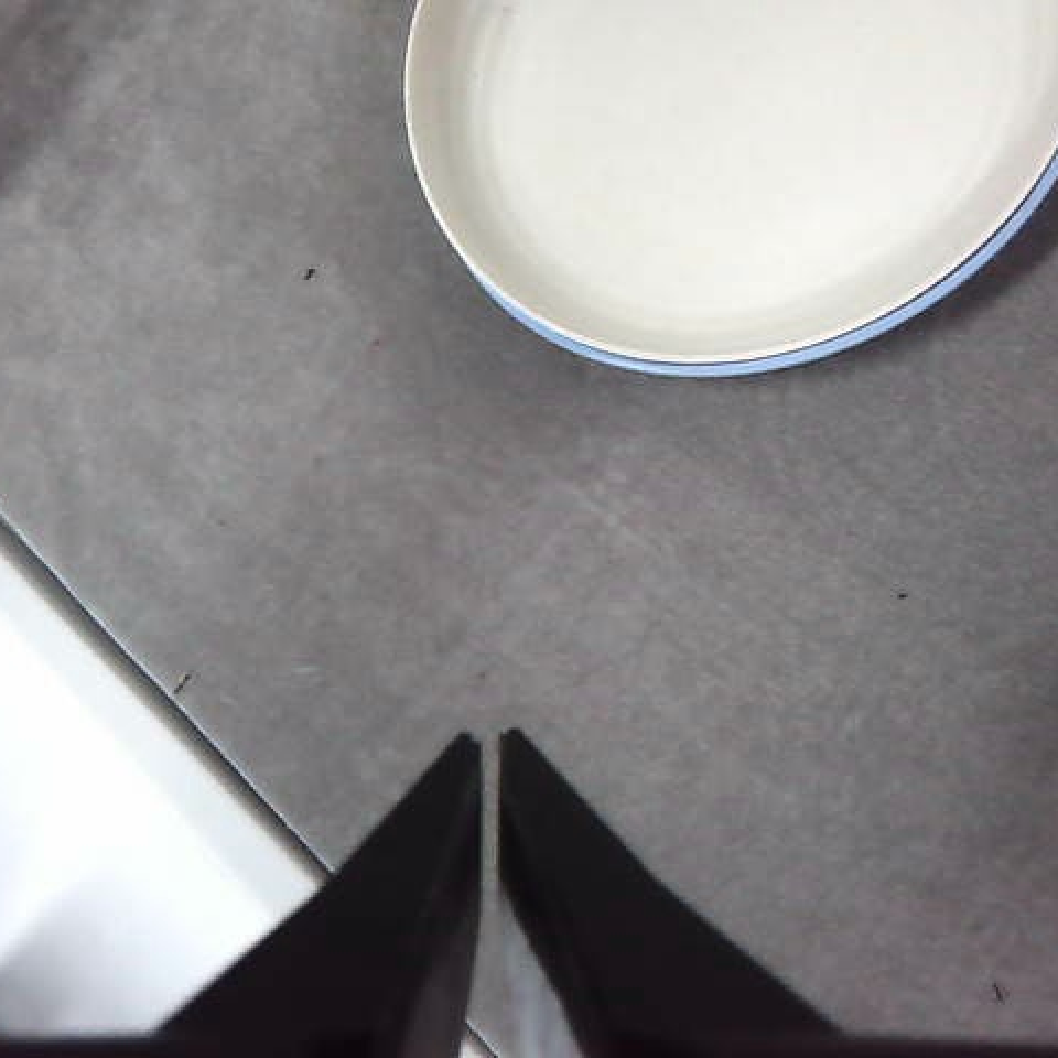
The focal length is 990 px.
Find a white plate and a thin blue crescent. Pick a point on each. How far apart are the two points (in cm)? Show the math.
White plate: at (752, 166), depth ~ 31.3 cm
Thin blue crescent: at (799, 358), depth ~ 29.0 cm
Gap across the image ~ 6.4 cm
Depth gap = 31.3 - 29.0 = 2.3 cm
Distance = sqrt(gap across the image**2 + depth gap**2) = sqrt(6.4**2 + 2.3**2) = 6.8 cm
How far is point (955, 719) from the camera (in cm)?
26.6
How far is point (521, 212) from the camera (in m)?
0.335
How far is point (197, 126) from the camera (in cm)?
40.8
